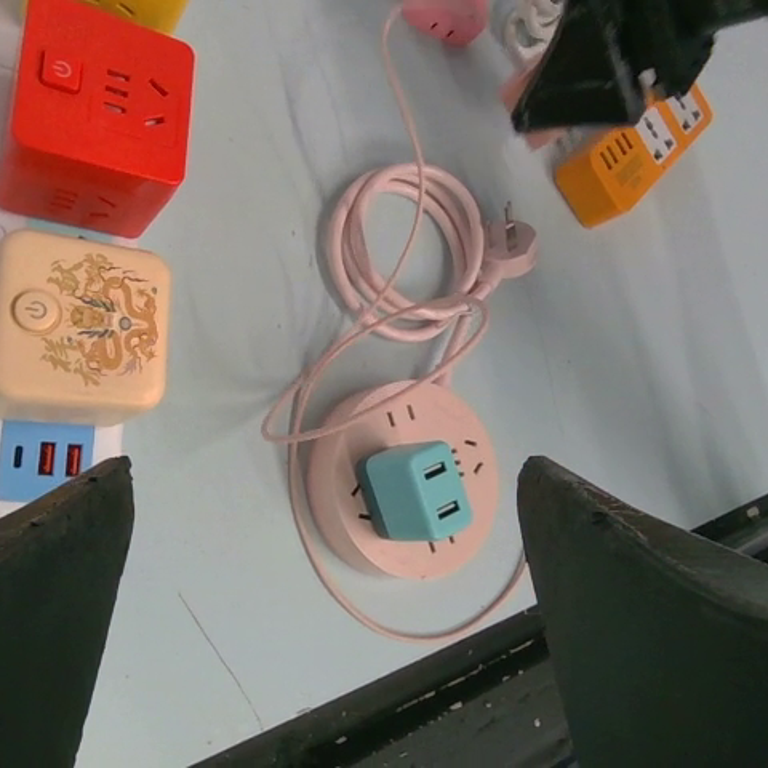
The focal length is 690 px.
Input: Which would survive longer if the image were gradually cropped from the left: the teal adapter or the beige cube seen at (79, 296)?
(A) the teal adapter
(B) the beige cube
Output: A
Input: If the arm picks up the red cube seen at (98, 132) and sets it down on the socket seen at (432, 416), is its sideways motion in the image rightward?
(A) no
(B) yes
Output: B
Input: If the image is turned a quarter turn counterclockwise, does the socket end up lower or higher than the red cube seen at (98, 132)?
(A) higher
(B) lower
Output: A
Input: Treating the image as a 2D array with row 0 at the bottom, is the teal adapter in a higher-numbered row than the red cube seen at (98, 132)?
(A) yes
(B) no
Output: B
Input: Would pushing the beige cube seen at (79, 296) to the right, as seen from the camera, move it toward the teal adapter?
(A) no
(B) yes
Output: B
